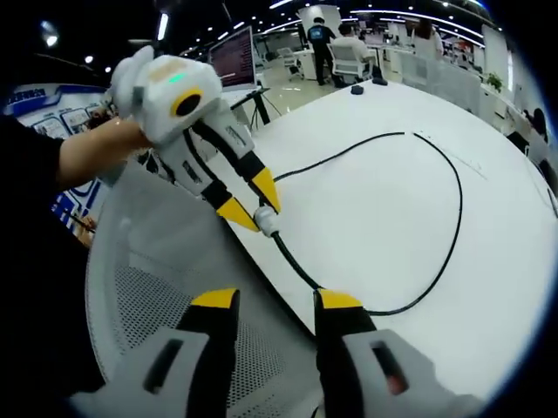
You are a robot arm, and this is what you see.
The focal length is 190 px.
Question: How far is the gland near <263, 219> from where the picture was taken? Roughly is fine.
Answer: 170 millimetres

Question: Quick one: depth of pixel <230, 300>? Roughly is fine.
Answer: 93 millimetres

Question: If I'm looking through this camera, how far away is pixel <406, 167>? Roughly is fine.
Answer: 343 millimetres

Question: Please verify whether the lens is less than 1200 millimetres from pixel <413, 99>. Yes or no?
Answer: Yes

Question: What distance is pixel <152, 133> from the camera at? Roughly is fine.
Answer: 106 millimetres

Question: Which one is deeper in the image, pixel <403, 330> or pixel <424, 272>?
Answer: Pixel <424, 272>

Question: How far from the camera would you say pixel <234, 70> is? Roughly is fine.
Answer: 523 millimetres

